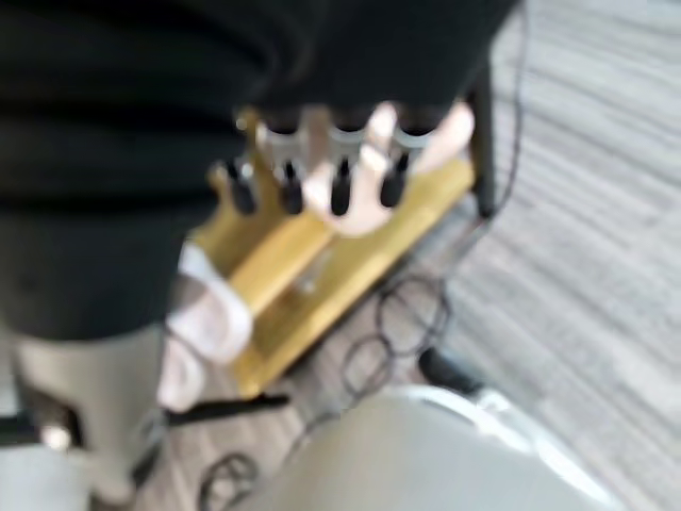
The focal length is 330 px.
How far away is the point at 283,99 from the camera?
2.90 inches

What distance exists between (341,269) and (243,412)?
30.1 centimetres

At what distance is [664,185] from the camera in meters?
0.51

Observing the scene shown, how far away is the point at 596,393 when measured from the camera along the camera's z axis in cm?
48.0

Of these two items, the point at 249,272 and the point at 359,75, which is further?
the point at 249,272

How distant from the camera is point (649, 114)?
548mm

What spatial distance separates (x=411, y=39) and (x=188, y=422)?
1.756 ft

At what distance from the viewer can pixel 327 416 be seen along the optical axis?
0.65 meters

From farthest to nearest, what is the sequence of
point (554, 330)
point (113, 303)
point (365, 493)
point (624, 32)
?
1. point (624, 32)
2. point (554, 330)
3. point (365, 493)
4. point (113, 303)

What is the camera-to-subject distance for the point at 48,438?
90 millimetres

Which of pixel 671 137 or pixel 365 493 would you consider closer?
pixel 365 493

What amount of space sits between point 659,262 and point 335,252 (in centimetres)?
48.7

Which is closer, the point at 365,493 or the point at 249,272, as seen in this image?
the point at 365,493

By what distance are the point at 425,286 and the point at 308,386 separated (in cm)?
31.0

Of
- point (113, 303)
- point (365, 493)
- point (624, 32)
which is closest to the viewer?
point (113, 303)

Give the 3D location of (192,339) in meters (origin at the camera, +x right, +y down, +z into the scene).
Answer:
(-0.177, 0.090, 0.445)

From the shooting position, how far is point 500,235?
59.9cm

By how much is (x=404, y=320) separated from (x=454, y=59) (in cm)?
58.8

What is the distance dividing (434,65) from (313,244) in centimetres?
34.9

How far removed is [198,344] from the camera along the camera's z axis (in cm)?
44.2

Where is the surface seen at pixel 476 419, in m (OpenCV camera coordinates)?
(0.109, 0.108, 0.244)

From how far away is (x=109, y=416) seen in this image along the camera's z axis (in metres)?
0.09

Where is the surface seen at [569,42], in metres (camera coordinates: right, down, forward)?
(0.472, -0.442, 0.646)
